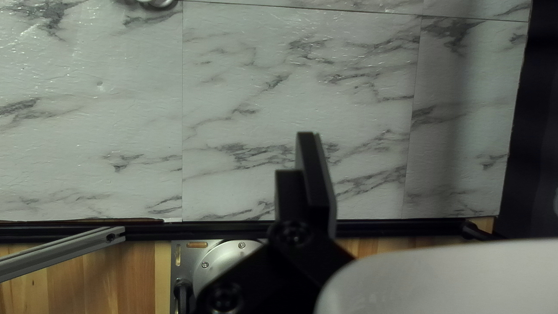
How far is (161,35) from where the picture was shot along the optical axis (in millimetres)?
536

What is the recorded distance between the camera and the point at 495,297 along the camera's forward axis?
70 mm

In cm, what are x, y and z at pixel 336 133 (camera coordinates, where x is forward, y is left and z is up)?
(60.9, -7.7, 3.1)

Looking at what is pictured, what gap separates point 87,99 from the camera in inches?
20.98

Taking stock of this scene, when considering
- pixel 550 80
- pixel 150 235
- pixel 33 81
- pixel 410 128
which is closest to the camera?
pixel 33 81

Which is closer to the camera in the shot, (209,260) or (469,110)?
(209,260)

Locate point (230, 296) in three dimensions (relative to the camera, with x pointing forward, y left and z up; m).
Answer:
(0.092, 0.010, -0.029)

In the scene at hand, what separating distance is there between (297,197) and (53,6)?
50.1cm

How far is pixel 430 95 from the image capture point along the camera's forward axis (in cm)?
62.6

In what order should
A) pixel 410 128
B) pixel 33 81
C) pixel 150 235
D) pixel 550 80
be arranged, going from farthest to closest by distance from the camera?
pixel 550 80 → pixel 410 128 → pixel 150 235 → pixel 33 81

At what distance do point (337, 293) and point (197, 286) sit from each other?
0.555m

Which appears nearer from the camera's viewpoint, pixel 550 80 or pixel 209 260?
pixel 209 260

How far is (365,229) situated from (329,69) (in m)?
0.229

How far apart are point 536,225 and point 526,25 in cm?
31.6

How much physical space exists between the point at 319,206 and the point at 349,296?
38 millimetres

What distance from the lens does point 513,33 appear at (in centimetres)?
63.3

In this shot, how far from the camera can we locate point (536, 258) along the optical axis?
77 mm

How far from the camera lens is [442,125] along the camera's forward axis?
639 mm

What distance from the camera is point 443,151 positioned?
2.126 feet

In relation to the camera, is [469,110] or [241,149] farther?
[469,110]

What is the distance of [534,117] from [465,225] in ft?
0.813

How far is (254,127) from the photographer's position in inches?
22.98

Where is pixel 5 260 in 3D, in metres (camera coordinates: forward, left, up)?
(0.447, 0.281, -0.107)
